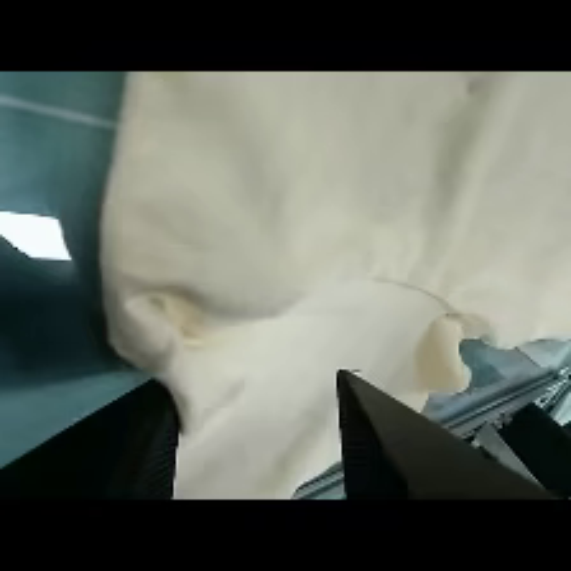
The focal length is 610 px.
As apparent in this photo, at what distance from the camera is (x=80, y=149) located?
0.105 metres

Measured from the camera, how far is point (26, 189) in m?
0.104

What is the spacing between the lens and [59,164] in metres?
0.105

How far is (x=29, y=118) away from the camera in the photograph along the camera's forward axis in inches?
3.82

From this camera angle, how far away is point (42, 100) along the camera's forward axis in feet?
0.316

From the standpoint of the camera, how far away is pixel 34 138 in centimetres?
10.0
